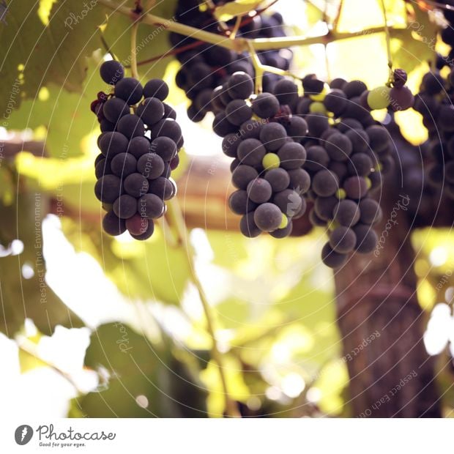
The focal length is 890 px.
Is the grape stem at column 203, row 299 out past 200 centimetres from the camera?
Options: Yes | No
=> No
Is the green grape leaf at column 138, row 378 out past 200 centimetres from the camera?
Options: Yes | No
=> No
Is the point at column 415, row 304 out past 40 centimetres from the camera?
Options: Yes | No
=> Yes
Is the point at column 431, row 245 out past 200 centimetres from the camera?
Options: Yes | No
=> No
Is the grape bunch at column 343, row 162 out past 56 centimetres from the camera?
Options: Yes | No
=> Yes
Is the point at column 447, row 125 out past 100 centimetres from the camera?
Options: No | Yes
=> No
